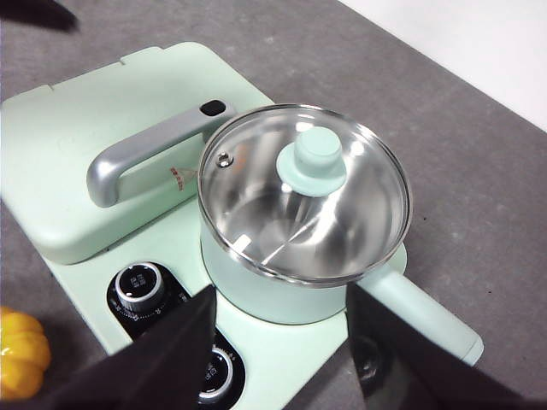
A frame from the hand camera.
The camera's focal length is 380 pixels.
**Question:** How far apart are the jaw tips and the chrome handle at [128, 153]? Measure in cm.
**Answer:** 21.7

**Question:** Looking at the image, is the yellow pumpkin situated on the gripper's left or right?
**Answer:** left

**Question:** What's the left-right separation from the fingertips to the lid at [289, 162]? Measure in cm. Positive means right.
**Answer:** 0.5

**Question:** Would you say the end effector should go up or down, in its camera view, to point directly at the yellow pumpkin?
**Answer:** down

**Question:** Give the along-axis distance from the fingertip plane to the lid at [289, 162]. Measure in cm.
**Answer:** 14.5

